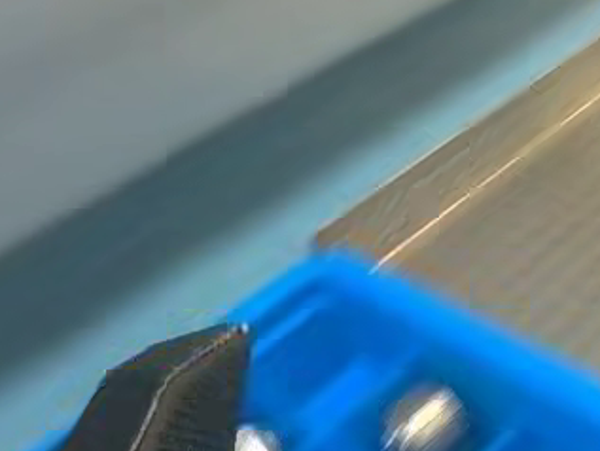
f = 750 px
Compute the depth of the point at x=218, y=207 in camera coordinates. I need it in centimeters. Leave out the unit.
52.3
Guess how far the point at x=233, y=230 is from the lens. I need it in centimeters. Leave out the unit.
49.2
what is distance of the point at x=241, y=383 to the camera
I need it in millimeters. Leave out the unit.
102
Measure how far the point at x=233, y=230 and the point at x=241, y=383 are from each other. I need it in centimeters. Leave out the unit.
39.2
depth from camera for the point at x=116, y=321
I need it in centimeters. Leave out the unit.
45.3
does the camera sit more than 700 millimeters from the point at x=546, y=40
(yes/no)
no
